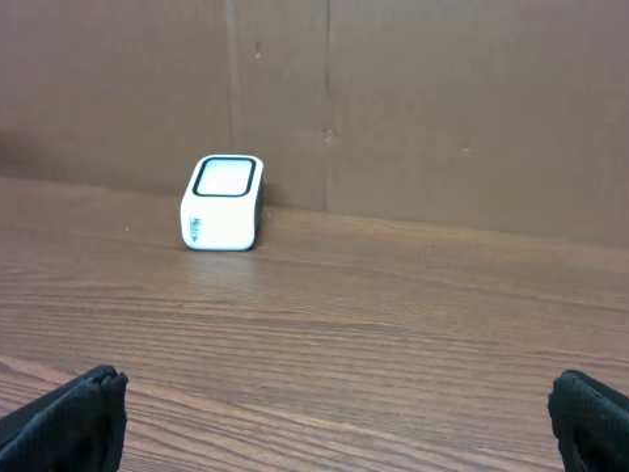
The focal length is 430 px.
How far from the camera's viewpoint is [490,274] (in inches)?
19.18

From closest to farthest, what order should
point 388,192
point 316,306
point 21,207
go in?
point 316,306 → point 388,192 → point 21,207

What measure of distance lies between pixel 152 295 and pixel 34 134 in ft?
1.62

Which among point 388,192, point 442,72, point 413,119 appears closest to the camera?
point 442,72

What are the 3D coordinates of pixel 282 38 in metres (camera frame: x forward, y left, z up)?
(0.571, 0.042, 0.264)

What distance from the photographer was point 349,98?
1.900 feet

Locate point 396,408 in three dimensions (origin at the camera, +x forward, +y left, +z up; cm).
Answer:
(31.7, -6.2, -13.0)

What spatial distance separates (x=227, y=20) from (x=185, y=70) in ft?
0.32

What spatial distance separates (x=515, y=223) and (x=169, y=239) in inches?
18.73

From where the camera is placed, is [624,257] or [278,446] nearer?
[278,446]

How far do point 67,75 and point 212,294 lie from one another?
0.48m

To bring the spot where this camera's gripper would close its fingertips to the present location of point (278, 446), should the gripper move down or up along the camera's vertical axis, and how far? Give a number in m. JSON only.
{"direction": "down", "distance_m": 0.108}

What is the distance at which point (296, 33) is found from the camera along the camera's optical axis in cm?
56.3

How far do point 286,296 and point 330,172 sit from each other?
24.6 cm

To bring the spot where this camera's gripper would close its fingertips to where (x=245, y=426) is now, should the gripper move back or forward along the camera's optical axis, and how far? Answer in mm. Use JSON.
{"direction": "forward", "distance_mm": 211}

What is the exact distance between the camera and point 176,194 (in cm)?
72.4

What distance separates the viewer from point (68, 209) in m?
0.67

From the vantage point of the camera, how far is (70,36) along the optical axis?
2.175 feet

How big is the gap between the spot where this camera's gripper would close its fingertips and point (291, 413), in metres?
0.24

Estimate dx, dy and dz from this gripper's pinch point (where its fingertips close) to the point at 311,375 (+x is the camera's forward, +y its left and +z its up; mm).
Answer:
(254, 10, -79)

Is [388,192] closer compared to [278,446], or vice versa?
[278,446]

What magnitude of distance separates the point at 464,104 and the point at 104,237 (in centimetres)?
50.3

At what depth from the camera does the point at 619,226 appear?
1.786ft

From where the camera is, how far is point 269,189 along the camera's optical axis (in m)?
0.67

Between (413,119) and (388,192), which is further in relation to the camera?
(388,192)

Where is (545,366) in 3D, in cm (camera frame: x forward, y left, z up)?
(35.1, -20.0, -11.3)

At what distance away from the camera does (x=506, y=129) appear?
53.6 cm
